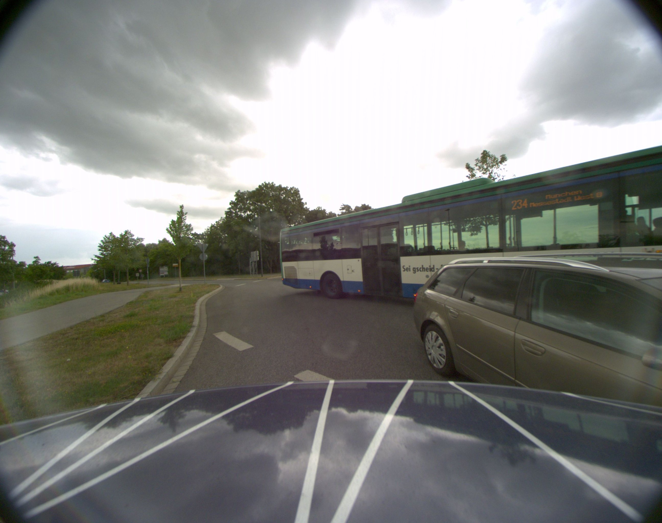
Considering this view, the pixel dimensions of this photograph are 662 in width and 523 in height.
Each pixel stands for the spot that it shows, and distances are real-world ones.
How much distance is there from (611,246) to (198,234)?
7229cm

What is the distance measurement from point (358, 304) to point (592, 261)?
5598 mm

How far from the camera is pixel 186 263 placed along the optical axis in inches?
2109

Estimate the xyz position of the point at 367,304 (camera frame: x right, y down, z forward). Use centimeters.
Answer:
(123, 138, 803)

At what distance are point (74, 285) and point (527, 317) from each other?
27.6 metres

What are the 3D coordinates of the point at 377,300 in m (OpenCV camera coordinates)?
(1.64, 1.32, 8.42)

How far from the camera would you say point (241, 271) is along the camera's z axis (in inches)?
1804

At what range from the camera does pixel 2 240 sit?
20106 mm

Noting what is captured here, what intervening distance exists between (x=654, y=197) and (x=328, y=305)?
733 centimetres

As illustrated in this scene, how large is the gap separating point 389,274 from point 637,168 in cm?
466

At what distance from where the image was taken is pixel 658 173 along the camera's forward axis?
11.2 feet

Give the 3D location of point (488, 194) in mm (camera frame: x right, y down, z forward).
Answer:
(3320, -1467, 4924)

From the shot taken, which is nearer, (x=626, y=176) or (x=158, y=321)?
(x=626, y=176)

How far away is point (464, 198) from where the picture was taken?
527 cm

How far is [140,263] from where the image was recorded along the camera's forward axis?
26.3 m

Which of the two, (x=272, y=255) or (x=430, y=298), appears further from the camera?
(x=272, y=255)

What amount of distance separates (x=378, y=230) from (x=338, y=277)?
7.45 ft

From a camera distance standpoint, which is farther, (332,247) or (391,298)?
(332,247)

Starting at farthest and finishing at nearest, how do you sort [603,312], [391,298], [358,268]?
[358,268] → [391,298] → [603,312]

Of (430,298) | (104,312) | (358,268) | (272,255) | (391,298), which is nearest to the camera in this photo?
(430,298)

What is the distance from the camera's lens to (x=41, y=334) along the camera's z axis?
614 centimetres

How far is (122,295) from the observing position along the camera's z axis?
15.9 meters

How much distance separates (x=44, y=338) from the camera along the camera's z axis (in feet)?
18.6
